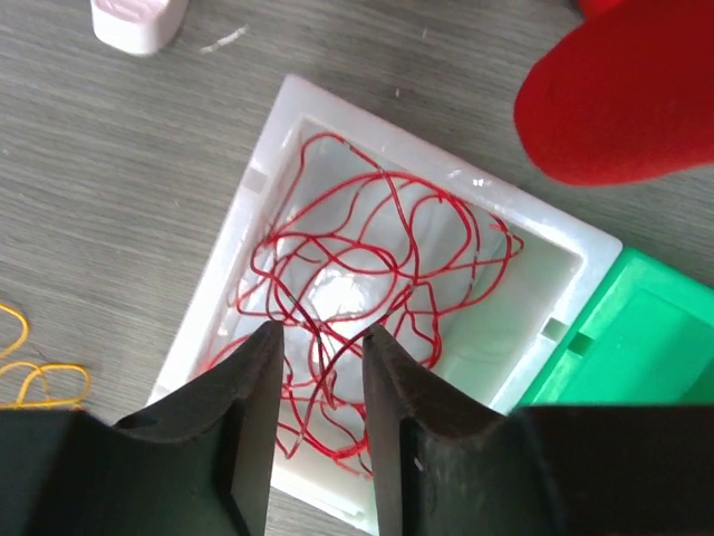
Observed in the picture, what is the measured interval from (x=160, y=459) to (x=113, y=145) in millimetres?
228

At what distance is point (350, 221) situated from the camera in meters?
0.230

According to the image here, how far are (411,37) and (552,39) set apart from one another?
2.41 inches

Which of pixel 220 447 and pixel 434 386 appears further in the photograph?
pixel 434 386

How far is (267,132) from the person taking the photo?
6.05 inches

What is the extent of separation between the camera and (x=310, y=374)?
0.825 feet

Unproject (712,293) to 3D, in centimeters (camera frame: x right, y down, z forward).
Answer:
(11.3, 0.8, 15.9)

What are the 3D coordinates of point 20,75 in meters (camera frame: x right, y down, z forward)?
(-0.164, -0.094, 0.225)

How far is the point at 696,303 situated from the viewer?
6.29 inches

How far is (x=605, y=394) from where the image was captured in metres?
0.253

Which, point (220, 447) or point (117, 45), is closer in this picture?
point (220, 447)

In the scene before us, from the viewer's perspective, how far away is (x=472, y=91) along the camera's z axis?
0.220 m

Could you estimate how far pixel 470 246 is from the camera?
230mm

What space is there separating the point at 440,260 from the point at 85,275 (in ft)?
0.611

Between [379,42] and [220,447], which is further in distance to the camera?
[379,42]

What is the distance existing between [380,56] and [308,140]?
83 millimetres

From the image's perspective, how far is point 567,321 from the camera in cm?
16.4

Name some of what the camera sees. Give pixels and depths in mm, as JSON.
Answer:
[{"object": "white bin", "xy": [224, 251], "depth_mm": 164}]
